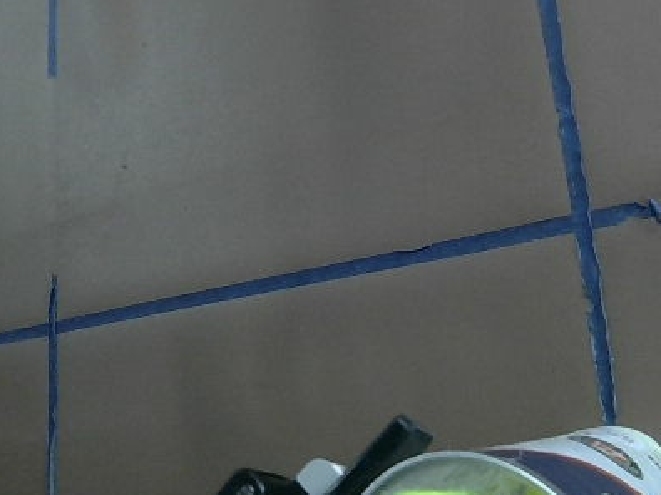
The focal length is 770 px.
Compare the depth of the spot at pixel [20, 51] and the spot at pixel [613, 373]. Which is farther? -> The spot at pixel [20, 51].
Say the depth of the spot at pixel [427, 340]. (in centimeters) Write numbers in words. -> Forty-three centimetres.
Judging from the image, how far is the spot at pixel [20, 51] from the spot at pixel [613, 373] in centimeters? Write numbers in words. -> Fifty-five centimetres.
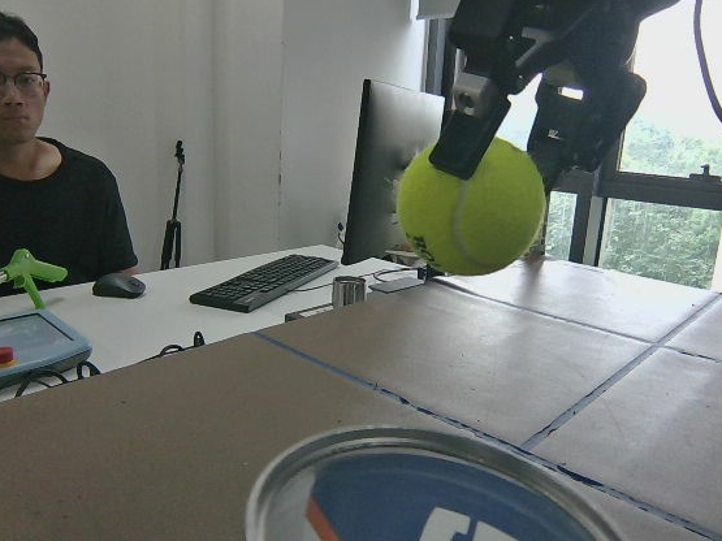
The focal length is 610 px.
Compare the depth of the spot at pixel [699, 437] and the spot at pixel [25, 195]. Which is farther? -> The spot at pixel [25, 195].
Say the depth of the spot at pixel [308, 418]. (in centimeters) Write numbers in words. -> Fifty-nine centimetres.
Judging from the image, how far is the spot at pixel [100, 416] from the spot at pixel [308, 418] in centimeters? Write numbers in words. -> Nineteen centimetres.
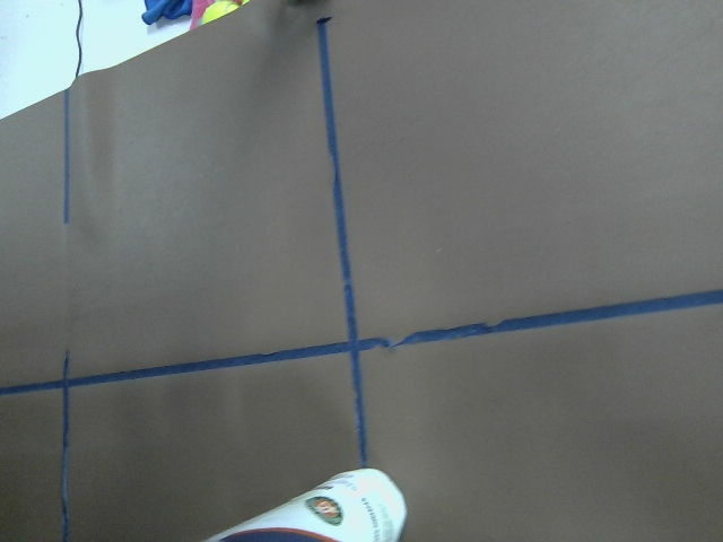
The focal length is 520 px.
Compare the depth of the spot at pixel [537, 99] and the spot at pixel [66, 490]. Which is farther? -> The spot at pixel [66, 490].
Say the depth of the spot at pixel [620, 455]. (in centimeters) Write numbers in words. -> Thirty-nine centimetres.
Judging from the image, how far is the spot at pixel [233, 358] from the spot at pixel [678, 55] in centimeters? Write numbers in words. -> Forty-eight centimetres.
